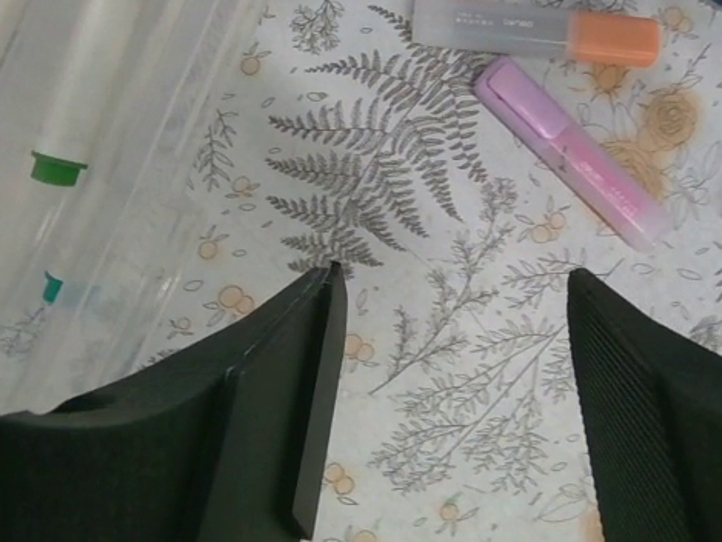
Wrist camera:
Prompt: Between the green cap at x=57, y=173 and the pink-capped marker at x=510, y=93, which sits closer to the tool tip?
Response: the green cap

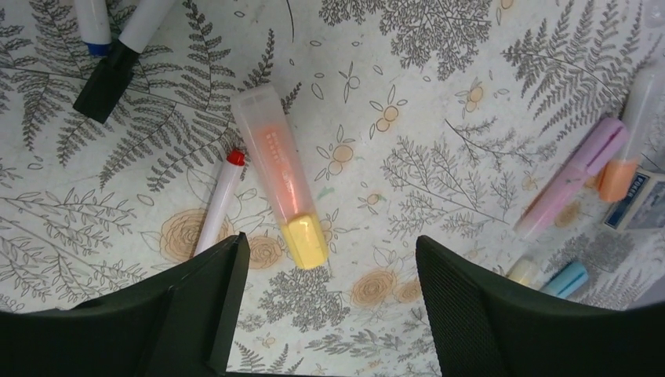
Prompt: Between the purple highlighter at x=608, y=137 and the yellow cap at x=303, y=235, which sits closer to the tool tip?
Response: the yellow cap

